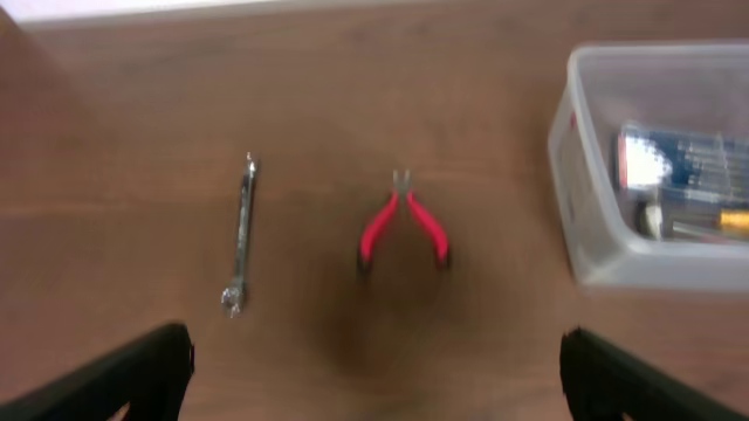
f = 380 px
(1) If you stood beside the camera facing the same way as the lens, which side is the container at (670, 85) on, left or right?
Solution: Right
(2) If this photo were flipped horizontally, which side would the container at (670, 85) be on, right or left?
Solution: Left
